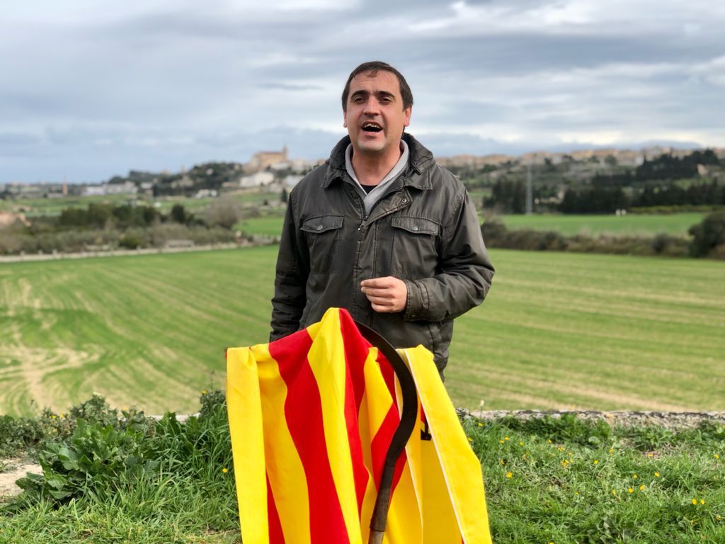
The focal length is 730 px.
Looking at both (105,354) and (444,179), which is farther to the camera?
(105,354)

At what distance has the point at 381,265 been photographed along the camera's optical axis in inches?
124

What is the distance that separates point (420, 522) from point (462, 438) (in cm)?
36

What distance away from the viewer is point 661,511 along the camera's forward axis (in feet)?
11.4

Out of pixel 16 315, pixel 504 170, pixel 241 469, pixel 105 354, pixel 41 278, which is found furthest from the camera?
pixel 504 170

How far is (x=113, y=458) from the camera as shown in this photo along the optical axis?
11.8 feet

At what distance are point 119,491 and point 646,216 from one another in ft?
182

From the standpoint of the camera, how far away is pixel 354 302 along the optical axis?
3.17 m

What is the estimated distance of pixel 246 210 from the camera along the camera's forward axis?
256 feet

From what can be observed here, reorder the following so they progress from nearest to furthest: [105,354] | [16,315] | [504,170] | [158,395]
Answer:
[158,395]
[105,354]
[16,315]
[504,170]

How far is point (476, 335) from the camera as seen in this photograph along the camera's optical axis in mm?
25547

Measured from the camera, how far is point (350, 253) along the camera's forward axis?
10.4 ft

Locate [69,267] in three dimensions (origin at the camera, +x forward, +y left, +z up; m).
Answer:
(50.78, 20.24, 0.32)

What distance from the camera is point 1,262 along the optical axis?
56.6 metres

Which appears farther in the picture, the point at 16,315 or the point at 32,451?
the point at 16,315

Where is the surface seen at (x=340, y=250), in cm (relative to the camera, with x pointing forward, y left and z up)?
(317, 9, 9)

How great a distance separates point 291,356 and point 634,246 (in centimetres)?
4330

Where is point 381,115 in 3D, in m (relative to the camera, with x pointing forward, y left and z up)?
(2.94, -0.08, 0.63)

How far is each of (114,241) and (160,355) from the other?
43880 millimetres

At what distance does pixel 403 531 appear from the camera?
8.65 feet

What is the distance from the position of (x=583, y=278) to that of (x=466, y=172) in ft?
115

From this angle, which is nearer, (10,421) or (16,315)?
(10,421)

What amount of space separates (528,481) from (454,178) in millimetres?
1706
